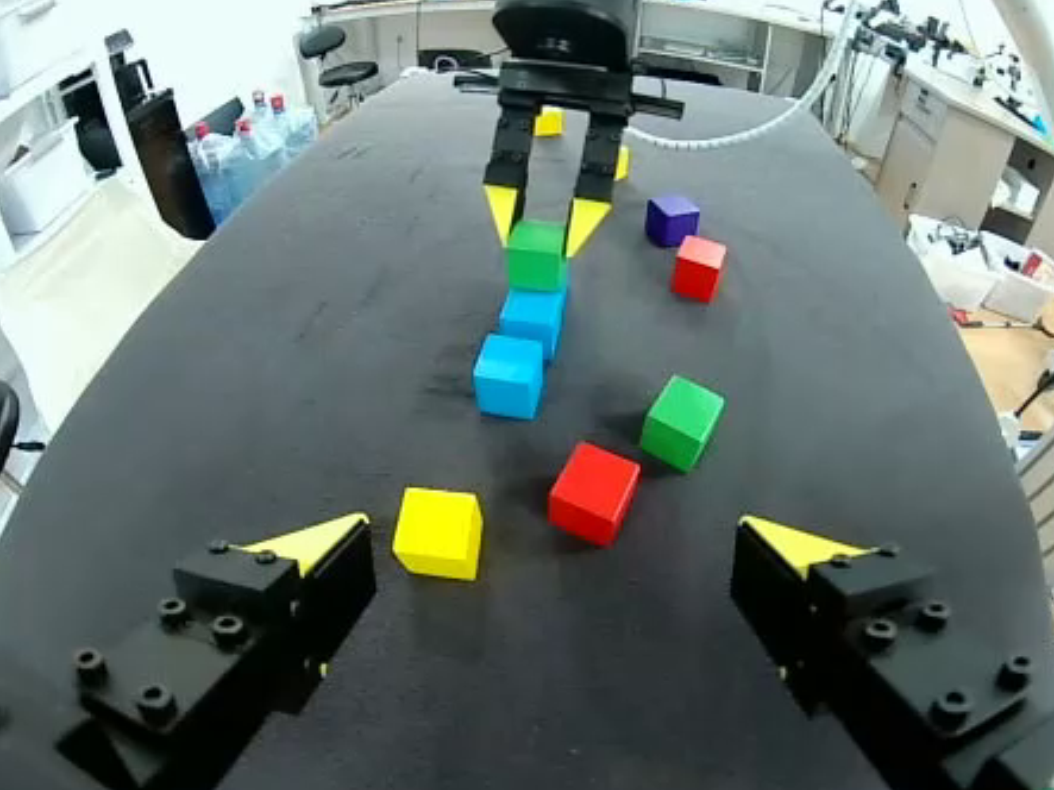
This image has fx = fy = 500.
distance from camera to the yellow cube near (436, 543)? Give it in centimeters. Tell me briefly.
Relative to the camera, the yellow cube near (436, 543) sits at a depth of 18.5 centimeters.
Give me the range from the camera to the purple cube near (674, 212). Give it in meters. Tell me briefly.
Relative to the camera, the purple cube near (674, 212) sits at a depth of 0.362 meters.
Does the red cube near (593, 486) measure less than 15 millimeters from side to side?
No.
